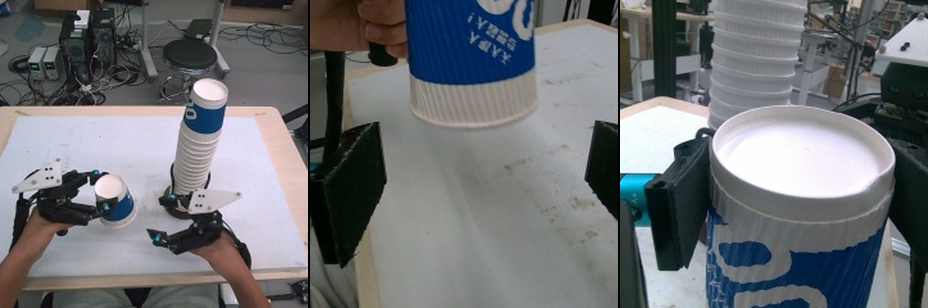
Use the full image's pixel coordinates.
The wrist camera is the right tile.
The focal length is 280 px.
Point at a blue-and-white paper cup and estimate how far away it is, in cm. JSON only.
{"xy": [800, 212], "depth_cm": 7.4}
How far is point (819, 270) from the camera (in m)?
0.079
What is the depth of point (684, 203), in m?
0.077
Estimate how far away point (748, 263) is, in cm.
8.2
